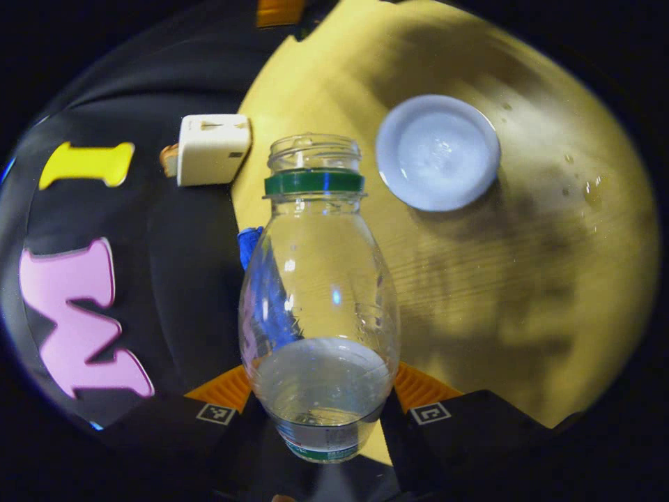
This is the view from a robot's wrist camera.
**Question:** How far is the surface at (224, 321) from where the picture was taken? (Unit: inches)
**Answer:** 16.6 in.

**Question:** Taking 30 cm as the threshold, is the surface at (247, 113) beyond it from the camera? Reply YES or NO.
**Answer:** YES.

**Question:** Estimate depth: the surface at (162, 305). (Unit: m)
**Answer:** 0.340 m.

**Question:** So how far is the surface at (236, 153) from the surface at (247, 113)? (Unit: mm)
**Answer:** 139 mm.

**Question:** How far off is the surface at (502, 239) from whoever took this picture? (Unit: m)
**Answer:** 0.130 m.

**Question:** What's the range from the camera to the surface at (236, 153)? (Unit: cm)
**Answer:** 42.8 cm.

